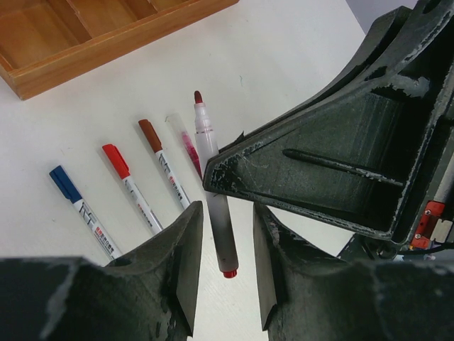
Operator: I'm trying to figure out which is closer to the gripper's fingertips, the blue-capped white pen at [59, 175] or the plain white pen at [206, 138]. Which is it?
Robot: plain white pen
Operator: Which way, left or right, should the plain white pen at [206, 138] be dragged across the image to reach the red plastic cap at [111, 150]?
Robot: left
Operator: To reach where the plain white pen at [206, 138] sits, must the red plastic cap at [111, 150] move closer to the camera or farther from the camera?
Robot: closer
